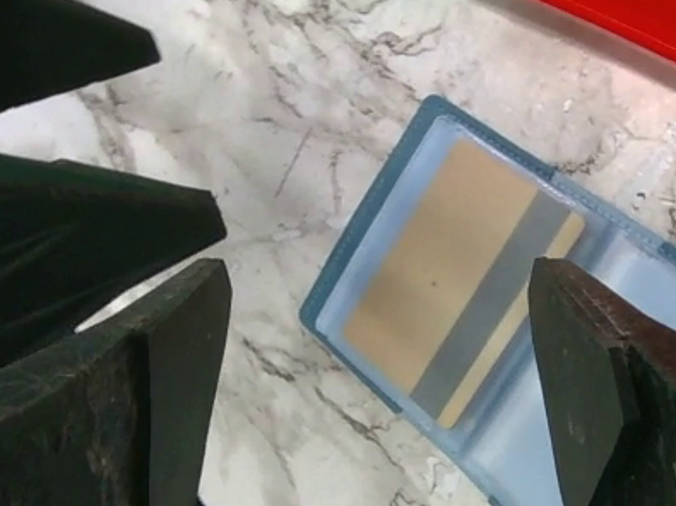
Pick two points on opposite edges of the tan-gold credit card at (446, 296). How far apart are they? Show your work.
Actual size ≈ 8.6 cm
Edge pixels: (391, 382), (525, 176)
Apparent size = √((525 − 391)² + (382 − 176)²) = 246 px
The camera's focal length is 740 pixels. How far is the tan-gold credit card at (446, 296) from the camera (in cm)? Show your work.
Depth = focal length × actual size / apparent size = 740 × 8.6 / 246 = 25.9 cm
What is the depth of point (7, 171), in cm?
15.2
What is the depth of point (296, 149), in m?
0.305
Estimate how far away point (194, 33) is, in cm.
34.1
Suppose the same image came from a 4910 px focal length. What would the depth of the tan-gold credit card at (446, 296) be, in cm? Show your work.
Depth = focal length × actual size / apparent size = 4910 × 8.6 / 246 = 171.7 cm
